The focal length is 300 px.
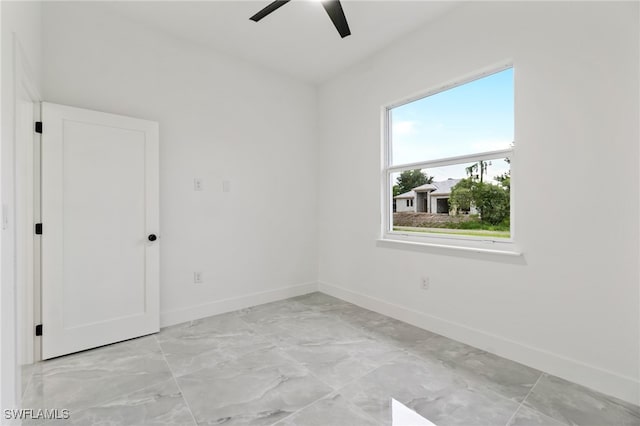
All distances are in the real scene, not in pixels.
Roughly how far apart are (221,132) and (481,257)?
2.91 m

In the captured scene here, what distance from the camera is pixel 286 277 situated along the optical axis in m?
3.94

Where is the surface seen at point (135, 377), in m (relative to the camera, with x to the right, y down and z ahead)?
(-1.28, 1.14, 2.07)

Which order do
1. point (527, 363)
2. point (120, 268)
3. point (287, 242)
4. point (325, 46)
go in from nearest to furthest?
point (527, 363)
point (120, 268)
point (325, 46)
point (287, 242)

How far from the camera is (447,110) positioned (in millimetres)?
2857

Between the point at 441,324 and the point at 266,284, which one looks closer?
the point at 441,324

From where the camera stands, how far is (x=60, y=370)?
2174 millimetres

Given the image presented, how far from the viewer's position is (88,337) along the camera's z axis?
8.17 feet

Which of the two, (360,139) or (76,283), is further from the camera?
(360,139)

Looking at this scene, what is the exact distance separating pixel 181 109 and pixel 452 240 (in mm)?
3000

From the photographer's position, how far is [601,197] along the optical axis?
6.19 ft

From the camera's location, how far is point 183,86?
3115mm

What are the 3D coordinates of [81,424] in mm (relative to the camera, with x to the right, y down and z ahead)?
(-1296, 1150, 1622)

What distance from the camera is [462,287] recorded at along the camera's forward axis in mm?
2619

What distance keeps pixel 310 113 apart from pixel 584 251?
3.35m

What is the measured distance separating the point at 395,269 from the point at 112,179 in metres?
2.83

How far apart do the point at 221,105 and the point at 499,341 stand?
11.6ft

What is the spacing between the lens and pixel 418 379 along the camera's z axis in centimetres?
203

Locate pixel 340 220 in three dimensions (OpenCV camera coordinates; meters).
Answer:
(0.27, 0.10, 3.90)

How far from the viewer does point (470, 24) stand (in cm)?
254

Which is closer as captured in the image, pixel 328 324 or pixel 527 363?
pixel 527 363

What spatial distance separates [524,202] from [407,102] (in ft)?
5.12

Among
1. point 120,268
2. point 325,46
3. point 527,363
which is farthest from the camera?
point 325,46
